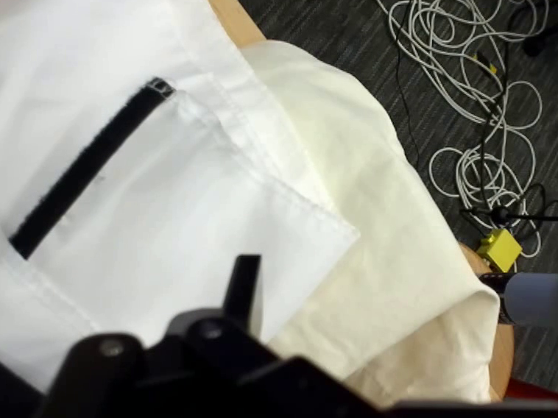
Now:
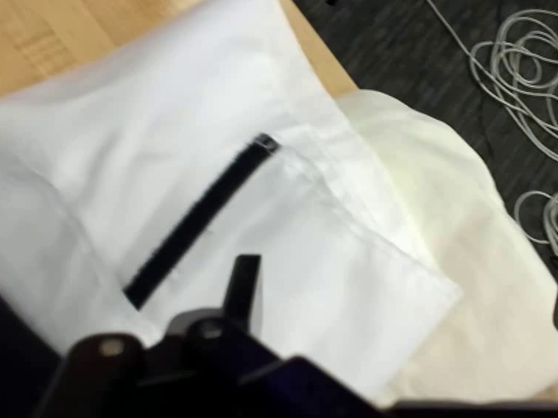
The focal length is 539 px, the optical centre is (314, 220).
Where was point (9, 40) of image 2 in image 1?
out of view
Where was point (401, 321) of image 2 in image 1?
[301, 262]
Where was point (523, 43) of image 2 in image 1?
[438, 3]
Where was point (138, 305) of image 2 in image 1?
[26, 254]
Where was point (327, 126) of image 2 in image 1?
[230, 74]
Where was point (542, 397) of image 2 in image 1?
[430, 325]
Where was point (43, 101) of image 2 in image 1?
out of view
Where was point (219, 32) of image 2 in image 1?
out of view
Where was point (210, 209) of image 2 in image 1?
[100, 154]
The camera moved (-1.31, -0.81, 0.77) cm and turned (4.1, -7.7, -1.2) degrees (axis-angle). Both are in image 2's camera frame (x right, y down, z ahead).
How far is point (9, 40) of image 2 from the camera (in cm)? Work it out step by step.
In image 1: out of view, so can't triangulate
Estimated depth ≈ 33.4 cm
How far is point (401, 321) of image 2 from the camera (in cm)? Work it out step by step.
In image 1: (301, 262)
Lens distortion: small
Corrected for the turn = (301, 262) rotated by (-4.1, 7.7, 1.2) degrees = (373, 302)
Shift in x = 373 - 401 = -28 px
Pixels from centre = 373 - 314 = 59 px
Depth = (focal length × move right - pixels from centre × move ahead) / shift = (539 × (-1.31) - 59 × 0.77) / (-28) = (-706.09 - 45.43) / (-28) = -751.52 / (-28) = 26.8 cm
